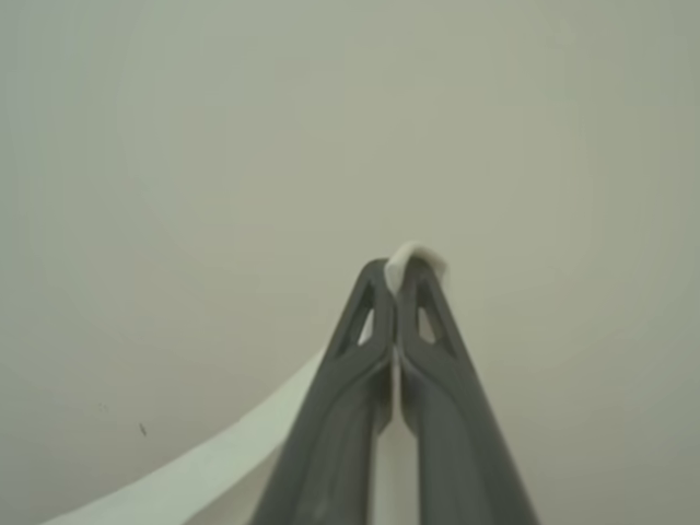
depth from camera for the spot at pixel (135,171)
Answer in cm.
Approx. 41.2 cm.
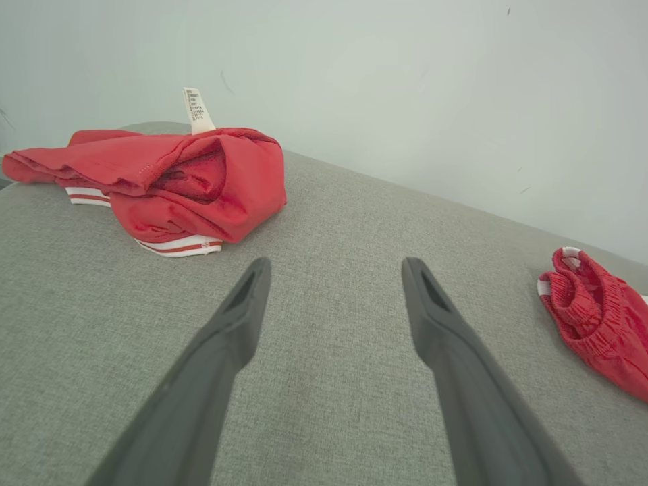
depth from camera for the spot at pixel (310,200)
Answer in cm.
Approx. 33.5 cm.
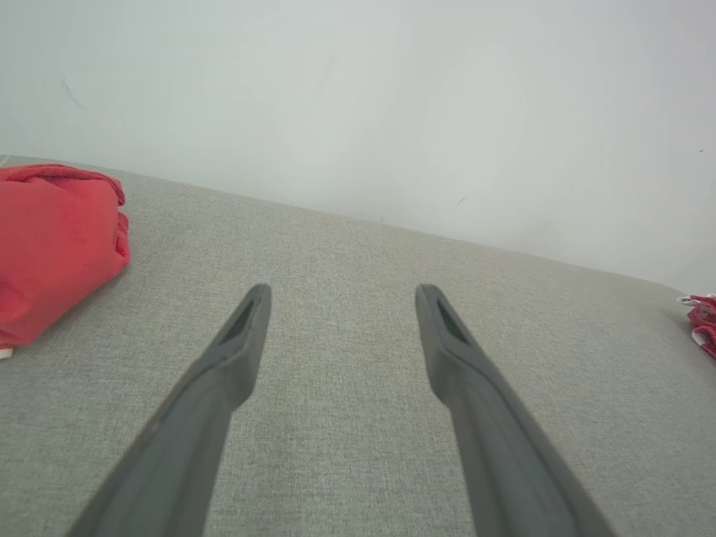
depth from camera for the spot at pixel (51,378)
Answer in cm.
Approx. 16.6 cm.
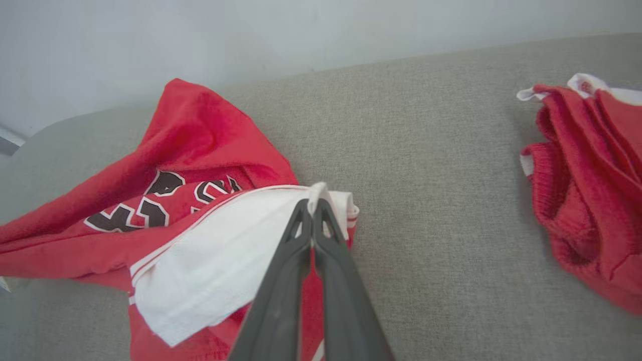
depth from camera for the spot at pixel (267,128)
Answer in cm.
Approx. 25.8 cm.
